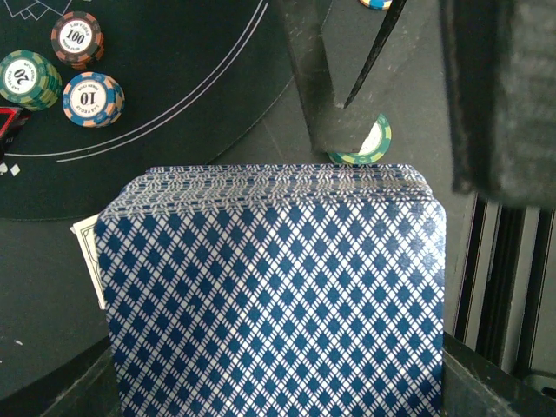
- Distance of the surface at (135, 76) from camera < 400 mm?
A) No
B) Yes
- B
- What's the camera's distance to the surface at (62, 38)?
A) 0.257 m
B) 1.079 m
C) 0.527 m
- A
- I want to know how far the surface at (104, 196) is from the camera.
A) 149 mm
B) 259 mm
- B
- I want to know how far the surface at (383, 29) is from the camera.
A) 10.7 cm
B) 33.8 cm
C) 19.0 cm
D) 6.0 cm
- A
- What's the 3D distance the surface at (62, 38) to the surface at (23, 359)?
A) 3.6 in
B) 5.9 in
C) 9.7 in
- C
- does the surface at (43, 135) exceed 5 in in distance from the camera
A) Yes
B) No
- A
